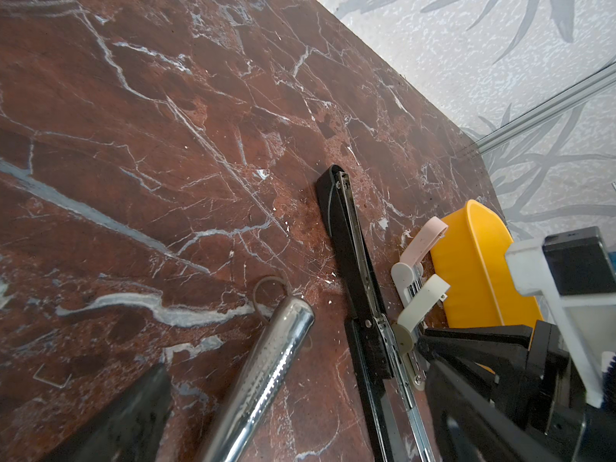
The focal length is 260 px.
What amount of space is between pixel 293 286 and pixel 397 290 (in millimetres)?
146

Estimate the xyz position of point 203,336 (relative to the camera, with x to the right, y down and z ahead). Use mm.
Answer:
(-66, 62, 160)

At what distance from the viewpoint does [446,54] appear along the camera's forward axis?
57.8 cm

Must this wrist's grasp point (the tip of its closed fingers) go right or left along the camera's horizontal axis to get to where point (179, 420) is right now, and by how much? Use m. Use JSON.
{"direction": "left", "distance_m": 0.065}

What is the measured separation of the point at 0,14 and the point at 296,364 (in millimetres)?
280

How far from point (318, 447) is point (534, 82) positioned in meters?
0.880

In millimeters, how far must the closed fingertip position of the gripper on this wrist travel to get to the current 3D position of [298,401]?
111

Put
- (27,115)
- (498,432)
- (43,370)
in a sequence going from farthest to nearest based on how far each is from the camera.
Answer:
1. (27,115)
2. (43,370)
3. (498,432)

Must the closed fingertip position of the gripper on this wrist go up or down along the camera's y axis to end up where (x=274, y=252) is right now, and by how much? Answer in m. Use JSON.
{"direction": "up", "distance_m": 0.034}

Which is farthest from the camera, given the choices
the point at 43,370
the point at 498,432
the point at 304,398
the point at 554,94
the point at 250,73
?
the point at 554,94

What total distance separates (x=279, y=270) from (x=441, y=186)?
41.5 cm

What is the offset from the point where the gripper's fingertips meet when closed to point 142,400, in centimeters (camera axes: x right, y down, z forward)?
(-4.6, -0.2, -1.6)

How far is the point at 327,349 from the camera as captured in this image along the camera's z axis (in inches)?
8.52

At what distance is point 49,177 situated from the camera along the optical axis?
137mm

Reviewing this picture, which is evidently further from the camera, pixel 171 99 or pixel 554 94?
pixel 554 94

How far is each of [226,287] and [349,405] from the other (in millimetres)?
134

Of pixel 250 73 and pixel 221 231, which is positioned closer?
pixel 221 231

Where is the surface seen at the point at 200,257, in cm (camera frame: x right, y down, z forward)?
(-7.4, 1.7, 17.5)

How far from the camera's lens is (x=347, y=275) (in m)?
0.244

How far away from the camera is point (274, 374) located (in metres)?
0.150

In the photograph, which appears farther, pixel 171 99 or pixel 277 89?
pixel 277 89

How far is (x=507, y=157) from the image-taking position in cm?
78.5

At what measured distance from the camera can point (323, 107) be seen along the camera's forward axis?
1.102 feet

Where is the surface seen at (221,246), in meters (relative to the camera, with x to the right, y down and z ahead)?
(-0.063, 0.011, 0.187)

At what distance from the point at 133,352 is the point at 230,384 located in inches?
2.33

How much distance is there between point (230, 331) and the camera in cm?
17.2

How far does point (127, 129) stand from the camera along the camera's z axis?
0.172m
